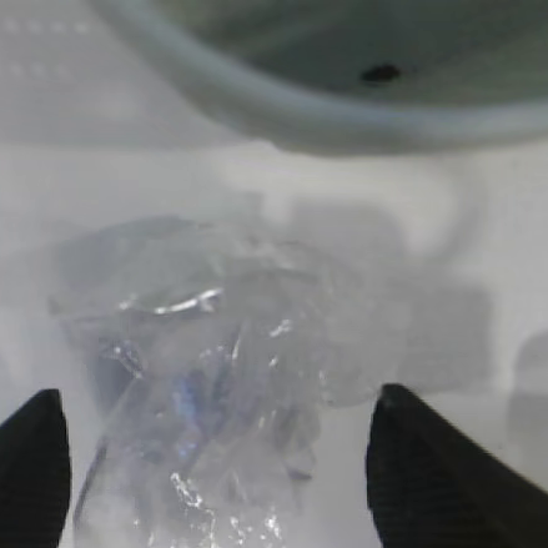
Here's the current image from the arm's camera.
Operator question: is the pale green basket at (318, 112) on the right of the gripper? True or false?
True.
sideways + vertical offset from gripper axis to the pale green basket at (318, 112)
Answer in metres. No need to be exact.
0.02 m to the right; 0.05 m up.
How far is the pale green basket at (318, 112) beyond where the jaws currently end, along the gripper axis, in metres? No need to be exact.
0.03 m.
